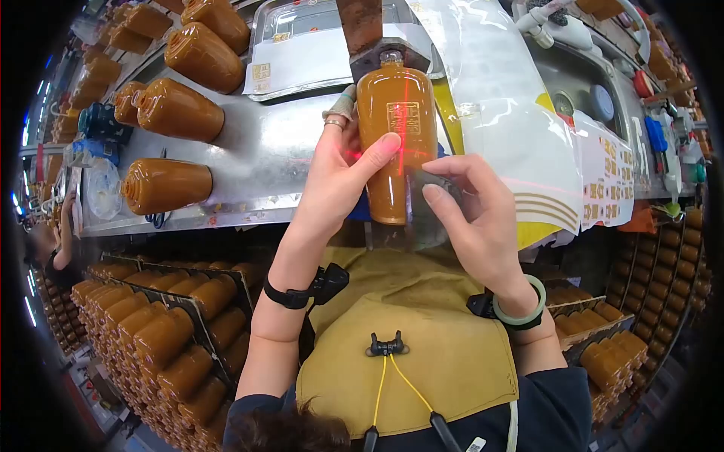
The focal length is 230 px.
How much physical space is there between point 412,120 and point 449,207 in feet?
0.287

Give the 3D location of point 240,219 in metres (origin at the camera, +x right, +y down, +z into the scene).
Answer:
(-0.221, 0.001, 0.355)

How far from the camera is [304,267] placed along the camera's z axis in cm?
25.1

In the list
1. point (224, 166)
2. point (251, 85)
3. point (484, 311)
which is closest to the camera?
point (484, 311)

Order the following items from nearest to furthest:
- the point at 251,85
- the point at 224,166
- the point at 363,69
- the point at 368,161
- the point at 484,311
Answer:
the point at 368,161
the point at 363,69
the point at 484,311
the point at 251,85
the point at 224,166

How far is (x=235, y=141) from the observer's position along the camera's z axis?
0.343m

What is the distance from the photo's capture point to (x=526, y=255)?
103.0 cm

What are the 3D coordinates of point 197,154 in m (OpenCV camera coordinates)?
(-0.338, -0.126, 0.350)

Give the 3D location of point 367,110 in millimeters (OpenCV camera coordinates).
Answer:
(-2, -109, 218)

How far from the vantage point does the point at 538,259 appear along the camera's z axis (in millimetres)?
1046

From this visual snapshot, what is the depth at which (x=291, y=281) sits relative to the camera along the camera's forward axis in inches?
9.80

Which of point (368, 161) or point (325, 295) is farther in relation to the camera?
point (325, 295)

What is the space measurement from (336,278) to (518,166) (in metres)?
0.323

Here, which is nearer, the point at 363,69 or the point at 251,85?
the point at 363,69

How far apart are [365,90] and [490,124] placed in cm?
21.8

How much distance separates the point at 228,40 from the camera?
256mm

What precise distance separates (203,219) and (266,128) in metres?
0.210

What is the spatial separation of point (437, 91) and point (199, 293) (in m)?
0.725

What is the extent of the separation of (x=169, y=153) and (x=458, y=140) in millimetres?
576

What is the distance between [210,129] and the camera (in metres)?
0.309

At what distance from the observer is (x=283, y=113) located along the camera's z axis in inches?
13.11

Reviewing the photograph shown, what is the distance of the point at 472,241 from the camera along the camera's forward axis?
7.11 inches

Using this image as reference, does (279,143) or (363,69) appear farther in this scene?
(279,143)
